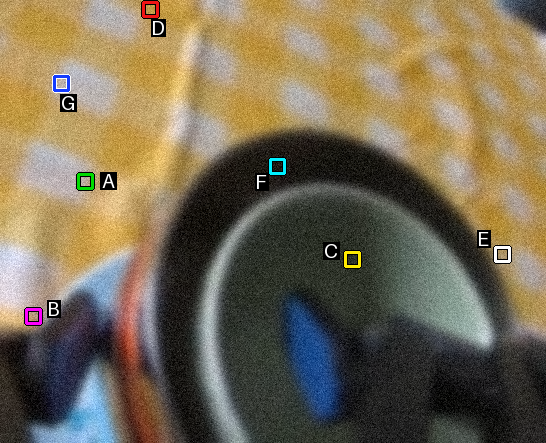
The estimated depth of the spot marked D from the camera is 32.7 centimetres.
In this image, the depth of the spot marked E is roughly 38.5 centimetres.
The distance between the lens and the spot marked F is 15.6 centimetres.
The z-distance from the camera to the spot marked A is 25.5 centimetres.
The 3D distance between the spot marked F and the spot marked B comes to 11.7 centimetres.
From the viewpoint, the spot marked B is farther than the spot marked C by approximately 4.8 centimetres.
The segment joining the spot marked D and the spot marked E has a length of 26.2 centimetres.
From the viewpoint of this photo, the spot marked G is 27.3 centimetres away.
